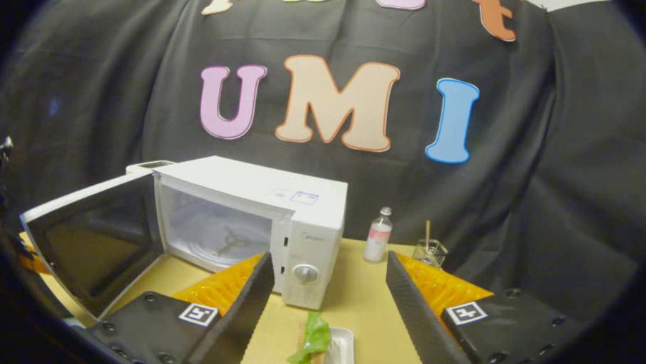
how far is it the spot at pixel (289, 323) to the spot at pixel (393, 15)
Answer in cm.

105.7cm

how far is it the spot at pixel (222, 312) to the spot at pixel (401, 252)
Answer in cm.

77.3cm

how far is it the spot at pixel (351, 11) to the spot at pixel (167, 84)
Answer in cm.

76.0cm

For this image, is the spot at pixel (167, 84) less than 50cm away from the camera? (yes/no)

no

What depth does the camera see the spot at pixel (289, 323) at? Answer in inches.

15.1in

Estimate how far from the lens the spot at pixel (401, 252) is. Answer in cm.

74.7cm

